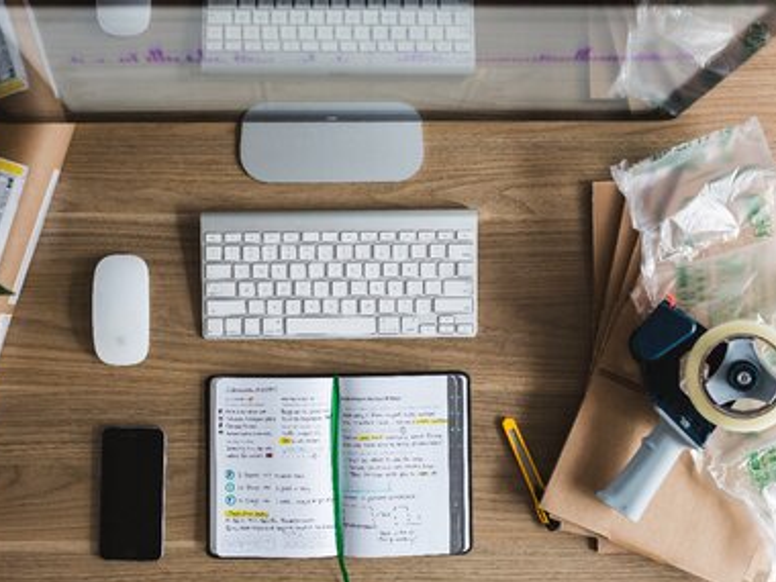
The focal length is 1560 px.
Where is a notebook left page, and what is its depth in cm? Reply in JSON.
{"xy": [270, 468], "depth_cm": 159.7}
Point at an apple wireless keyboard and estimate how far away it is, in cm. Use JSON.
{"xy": [340, 274], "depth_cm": 160.1}
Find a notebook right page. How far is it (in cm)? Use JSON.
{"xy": [405, 464], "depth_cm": 159.9}
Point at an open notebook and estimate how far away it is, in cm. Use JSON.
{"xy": [372, 464], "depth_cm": 159.9}
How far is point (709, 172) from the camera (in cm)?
160.3
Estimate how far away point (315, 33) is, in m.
1.49
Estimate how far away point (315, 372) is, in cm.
160.9
